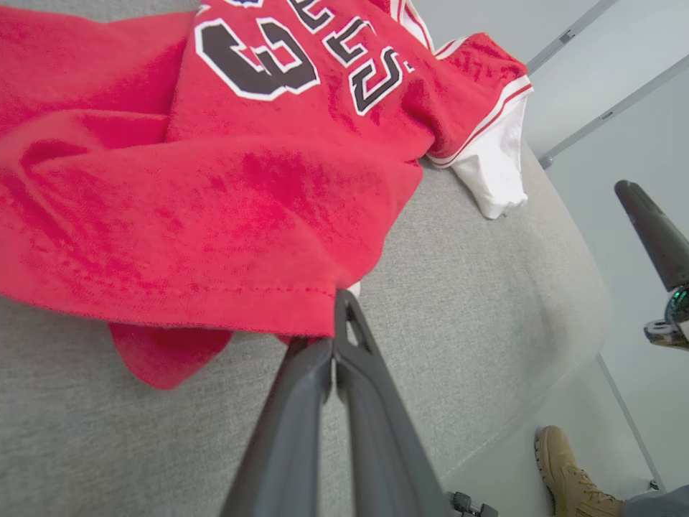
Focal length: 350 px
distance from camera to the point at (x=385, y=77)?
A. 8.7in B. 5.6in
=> A
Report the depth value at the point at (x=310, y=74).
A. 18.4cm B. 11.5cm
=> A
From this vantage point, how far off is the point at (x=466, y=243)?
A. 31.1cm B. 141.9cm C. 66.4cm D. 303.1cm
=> A
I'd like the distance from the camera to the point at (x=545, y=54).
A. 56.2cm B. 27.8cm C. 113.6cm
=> C
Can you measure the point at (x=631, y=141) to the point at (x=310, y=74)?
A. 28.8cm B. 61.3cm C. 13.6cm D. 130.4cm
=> D
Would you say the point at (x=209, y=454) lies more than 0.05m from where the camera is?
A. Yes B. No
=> A
